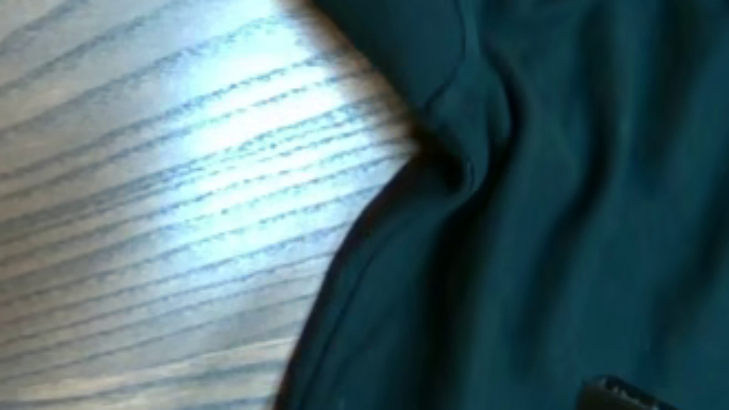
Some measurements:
Prompt: Can you tell how far the point at 632,96 is from the camera? Tell me briefly.
Response: About 0.247 metres from the camera.

Prompt: How far is the point at 386,120 from me, looking through this camera? Tell me briefly.
Response: It's about 0.223 metres away.

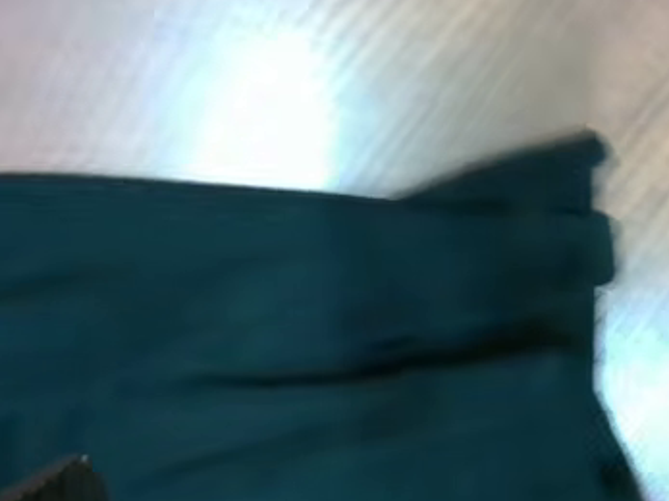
Prompt: Can you tell how far the point at 432,255 is from the camera? Tell me briefly.
Response: About 0.307 metres from the camera.

Prompt: How far is the point at 311,29 from me, looking through this camera? Tell me briefly.
Response: It's about 0.295 metres away.

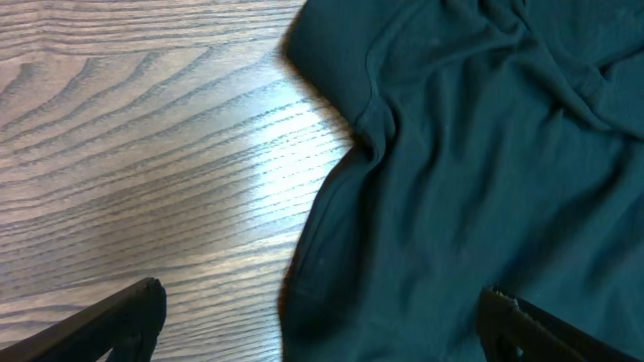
Prompt: Can you tell how far the point at 276,81 is from the camera? Tell me briefly.
Response: About 0.202 metres from the camera.

Prompt: How far is the point at 374,228 from me, looking through this camera? Tell me briefly.
Response: It's about 0.215 metres away.

